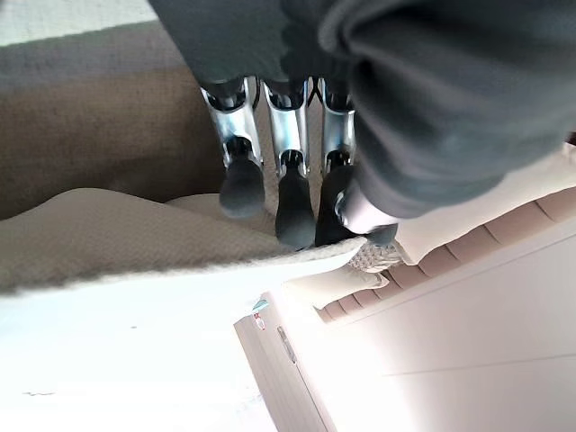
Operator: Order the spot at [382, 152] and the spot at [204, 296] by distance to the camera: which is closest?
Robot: The spot at [382, 152]
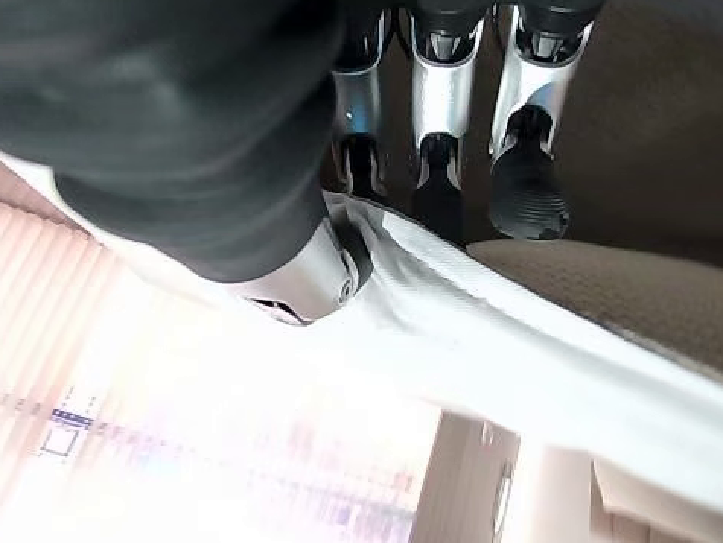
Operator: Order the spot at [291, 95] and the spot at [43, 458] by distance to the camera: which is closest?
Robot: The spot at [291, 95]
